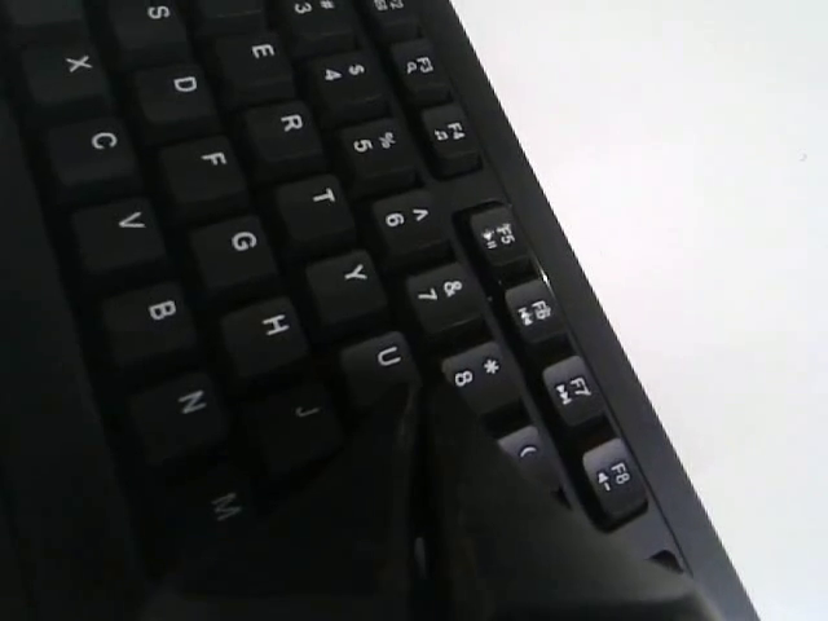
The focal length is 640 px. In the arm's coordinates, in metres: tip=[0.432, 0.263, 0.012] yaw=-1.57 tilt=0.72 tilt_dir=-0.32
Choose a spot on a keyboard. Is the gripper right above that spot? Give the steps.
Keyboard: at (277, 216)
Spot straight below the gripper: (410, 465)
Error right in the image ≈ -0.029 m
Error up in the image ≈ 0.050 m
Image right, in the arm's axes = (cos(yaw), sin(yaw)) = (cos(-1.57), sin(-1.57)) = (0.001, -1.000)
Image up, in the arm's axes = (-sin(yaw), cos(yaw)) = (1.000, 0.001)
Move = error right × image right + error up × image up = -0.029 × (0.001, -1.000) + 0.050 × (1.000, 0.001) = (0.050, 0.029) m
Goal = tip + move = (0.432, 0.263) + (0.050, 0.029) = (0.482, 0.292) m
Length of the move = √(0.050² + 0.029²) = 0.058 m
Lined up (within 0.02 m)? 0.058 ≥ 0.02, so no
